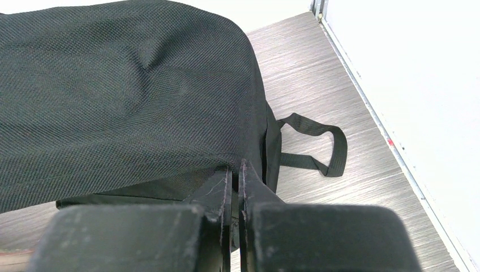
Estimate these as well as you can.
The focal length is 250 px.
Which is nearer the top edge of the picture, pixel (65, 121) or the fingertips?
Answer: pixel (65, 121)
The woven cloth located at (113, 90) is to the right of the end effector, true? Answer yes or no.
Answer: no
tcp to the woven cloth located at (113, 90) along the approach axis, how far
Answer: roughly 0.025 m
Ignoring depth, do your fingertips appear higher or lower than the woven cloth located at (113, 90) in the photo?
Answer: lower
